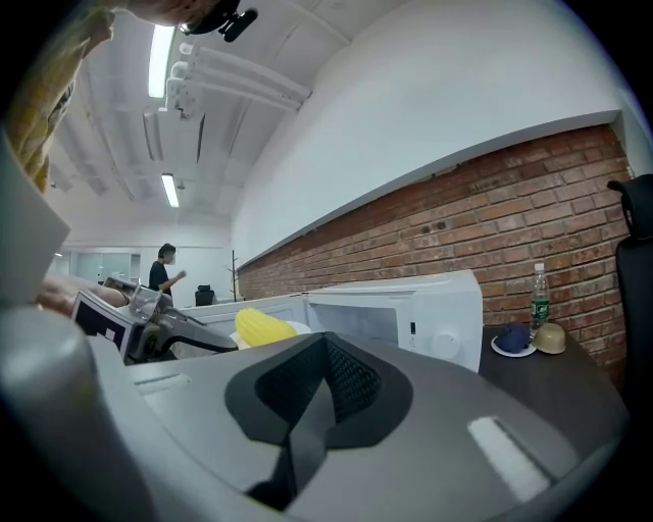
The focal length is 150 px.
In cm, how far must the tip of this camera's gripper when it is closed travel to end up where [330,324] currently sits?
46.1

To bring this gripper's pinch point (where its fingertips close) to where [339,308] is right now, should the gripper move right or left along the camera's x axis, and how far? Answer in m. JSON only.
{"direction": "right", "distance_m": 0.053}

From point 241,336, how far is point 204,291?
427.4cm

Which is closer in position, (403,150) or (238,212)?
(403,150)

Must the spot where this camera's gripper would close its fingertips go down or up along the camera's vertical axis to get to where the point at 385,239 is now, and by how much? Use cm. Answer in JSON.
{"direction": "up", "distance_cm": 15.2}

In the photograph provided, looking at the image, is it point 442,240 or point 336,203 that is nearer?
point 442,240

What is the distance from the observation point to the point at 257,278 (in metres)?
2.394

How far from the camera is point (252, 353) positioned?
0.239 ft

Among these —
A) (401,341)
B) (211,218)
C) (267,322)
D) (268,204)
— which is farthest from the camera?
(211,218)

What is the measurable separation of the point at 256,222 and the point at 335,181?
1551mm

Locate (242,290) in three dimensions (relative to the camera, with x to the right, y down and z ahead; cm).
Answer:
(-202.6, 77.3, 337.7)

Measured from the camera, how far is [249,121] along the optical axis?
5.109 ft

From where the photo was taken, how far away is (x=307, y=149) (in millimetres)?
1105

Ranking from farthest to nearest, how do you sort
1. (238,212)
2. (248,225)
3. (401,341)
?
(238,212) > (248,225) > (401,341)

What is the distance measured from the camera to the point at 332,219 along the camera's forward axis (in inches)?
40.47

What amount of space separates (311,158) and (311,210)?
42.6 cm

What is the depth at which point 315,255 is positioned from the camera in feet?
4.031

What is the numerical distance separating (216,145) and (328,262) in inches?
103.24

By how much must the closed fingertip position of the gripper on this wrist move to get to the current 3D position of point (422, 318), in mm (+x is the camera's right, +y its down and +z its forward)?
(150, 38, 94)

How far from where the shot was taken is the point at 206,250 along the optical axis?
3.498 m

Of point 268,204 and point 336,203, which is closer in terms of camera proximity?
point 336,203

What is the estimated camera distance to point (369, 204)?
2.767 ft

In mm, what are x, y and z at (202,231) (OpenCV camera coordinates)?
(-3376, -699, 3491)

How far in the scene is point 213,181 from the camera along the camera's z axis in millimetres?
2618

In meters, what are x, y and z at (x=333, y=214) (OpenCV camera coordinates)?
(0.037, -0.271, 0.946)

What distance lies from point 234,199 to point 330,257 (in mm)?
3545

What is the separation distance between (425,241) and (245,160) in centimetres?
296.6
